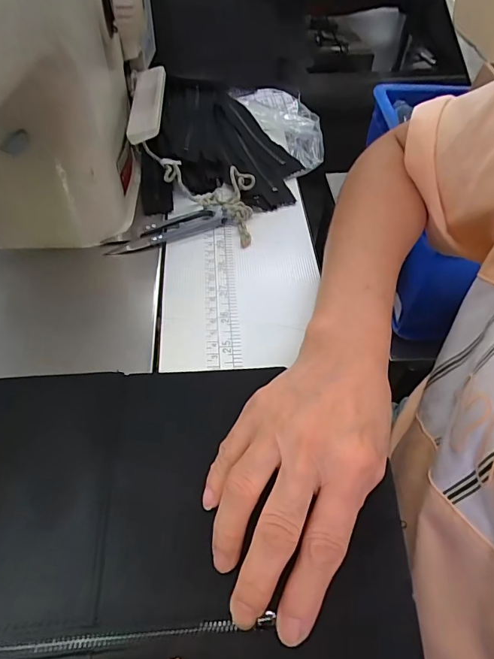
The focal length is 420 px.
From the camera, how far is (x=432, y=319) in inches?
22.27

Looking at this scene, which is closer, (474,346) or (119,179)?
(474,346)

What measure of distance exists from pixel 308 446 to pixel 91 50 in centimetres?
30.0

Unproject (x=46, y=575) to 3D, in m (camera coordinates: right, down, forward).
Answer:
(-0.091, 0.111, 0.192)

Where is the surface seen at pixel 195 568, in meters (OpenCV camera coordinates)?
(-0.024, 0.112, 0.198)

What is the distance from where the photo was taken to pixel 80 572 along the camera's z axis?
194 mm

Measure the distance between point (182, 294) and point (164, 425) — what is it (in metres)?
0.100

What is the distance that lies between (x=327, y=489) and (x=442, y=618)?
0.165m

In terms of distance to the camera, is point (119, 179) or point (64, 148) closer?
point (64, 148)

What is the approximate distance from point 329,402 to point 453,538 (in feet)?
0.423

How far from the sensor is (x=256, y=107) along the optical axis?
1.512 ft

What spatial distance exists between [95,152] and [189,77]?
235 mm

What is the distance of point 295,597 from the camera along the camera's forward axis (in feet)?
0.591

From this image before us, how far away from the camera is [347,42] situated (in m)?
2.214

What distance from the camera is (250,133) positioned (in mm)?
439

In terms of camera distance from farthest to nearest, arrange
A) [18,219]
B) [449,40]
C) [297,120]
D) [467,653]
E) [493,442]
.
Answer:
[449,40] → [297,120] → [18,219] → [467,653] → [493,442]

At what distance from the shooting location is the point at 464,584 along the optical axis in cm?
24.9

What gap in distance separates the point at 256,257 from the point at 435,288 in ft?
0.979

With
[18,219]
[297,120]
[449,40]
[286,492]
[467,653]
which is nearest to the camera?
[286,492]

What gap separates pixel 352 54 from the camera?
7.440 feet

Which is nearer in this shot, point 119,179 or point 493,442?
point 493,442

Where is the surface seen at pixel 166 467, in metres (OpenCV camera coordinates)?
(-0.045, 0.076, 0.235)

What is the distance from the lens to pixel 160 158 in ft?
1.249
